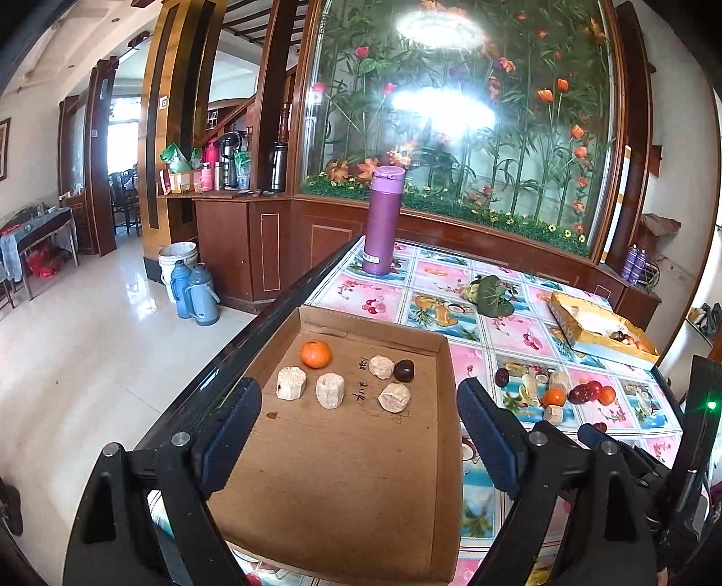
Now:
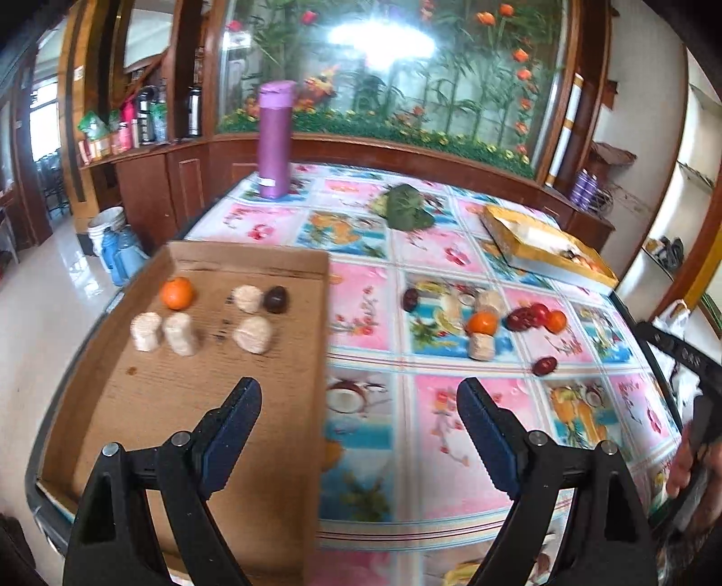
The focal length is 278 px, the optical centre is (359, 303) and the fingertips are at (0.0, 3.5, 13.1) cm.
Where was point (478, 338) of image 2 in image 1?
[552, 408]
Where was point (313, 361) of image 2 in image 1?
[436, 421]
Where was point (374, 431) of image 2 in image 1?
[480, 473]
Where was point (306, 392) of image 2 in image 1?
[434, 444]
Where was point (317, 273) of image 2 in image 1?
[431, 351]
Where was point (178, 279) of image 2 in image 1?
[318, 342]
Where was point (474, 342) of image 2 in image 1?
[549, 412]
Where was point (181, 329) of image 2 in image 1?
[337, 387]
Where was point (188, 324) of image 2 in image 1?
[342, 384]
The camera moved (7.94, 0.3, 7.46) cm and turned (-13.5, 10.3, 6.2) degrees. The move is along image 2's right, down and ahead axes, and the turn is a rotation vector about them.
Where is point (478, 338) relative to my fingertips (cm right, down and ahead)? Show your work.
Same point in image 1: (552, 408)
Lens distortion: too large to triangulate
Depth by eye ≈ 24.8 cm
Right of the camera ≈ 11.3 cm
Down from the camera ≈ 3.3 cm
Offset = (right, down, depth) − fingertips = (11.3, 3.3, 24.8) − (0.0, 3.5, 13.1) = (11.3, -0.2, 11.7) cm
Would closing now pinch that exact spot? no
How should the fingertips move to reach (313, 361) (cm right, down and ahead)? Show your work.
Same point in image 1: (436, 421)
Lens distortion: too large to triangulate
Depth by eye ≈ 22.7 cm
Right of the camera ≈ -3.8 cm
Down from the camera ≈ 4.9 cm
Offset = (right, down, depth) − fingertips = (-3.8, 4.9, 22.7) − (0.0, 3.5, 13.1) = (-3.8, 1.4, 9.6) cm
Would closing now pinch that exact spot? no
